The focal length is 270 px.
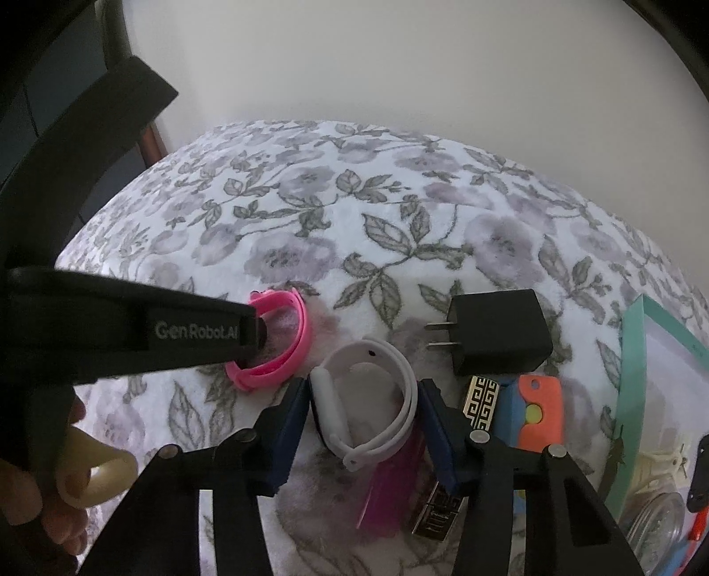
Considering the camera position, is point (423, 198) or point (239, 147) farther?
point (239, 147)

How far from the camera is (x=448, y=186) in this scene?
24.1 centimetres

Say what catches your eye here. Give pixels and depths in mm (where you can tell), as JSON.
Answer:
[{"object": "mint-rimmed tray", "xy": [631, 398]}, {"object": "black plug adapter", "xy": [496, 332], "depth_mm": 123}, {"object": "white smartwatch", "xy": [370, 407], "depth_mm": 136}, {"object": "pink watch", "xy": [283, 341]}]

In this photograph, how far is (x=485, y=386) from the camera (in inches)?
4.59

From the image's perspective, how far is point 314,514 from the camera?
10.5 cm

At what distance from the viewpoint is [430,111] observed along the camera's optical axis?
30.7 cm

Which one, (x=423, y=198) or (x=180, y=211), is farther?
(x=180, y=211)

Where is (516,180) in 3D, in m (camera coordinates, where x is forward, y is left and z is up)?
(0.249, -0.181, 0.152)

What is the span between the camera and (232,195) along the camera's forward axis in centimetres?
26.9

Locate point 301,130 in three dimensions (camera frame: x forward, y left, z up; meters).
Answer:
(0.373, 0.097, 0.302)

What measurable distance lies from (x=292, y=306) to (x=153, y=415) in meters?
0.125

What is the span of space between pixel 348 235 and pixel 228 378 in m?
0.136

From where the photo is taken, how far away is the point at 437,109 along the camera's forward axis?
298 mm

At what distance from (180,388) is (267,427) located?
109 millimetres

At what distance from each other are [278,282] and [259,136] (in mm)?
374

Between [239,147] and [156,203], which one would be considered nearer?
[156,203]

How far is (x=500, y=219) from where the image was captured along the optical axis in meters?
0.205

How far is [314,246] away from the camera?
0.205 meters
